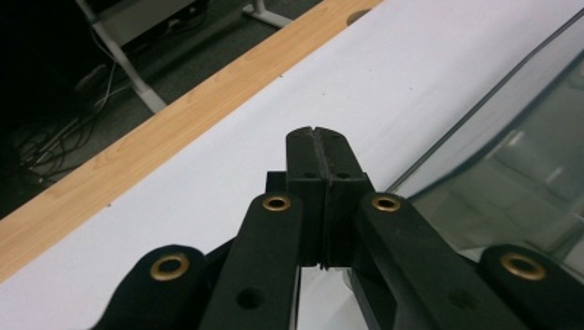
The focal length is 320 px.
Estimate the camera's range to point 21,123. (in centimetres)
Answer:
about 138 cm
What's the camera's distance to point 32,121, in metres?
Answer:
about 1.37 m
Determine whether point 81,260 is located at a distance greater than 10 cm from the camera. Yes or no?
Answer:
yes
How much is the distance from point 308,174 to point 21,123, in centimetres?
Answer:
about 177 cm
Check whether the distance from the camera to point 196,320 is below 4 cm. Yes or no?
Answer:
no
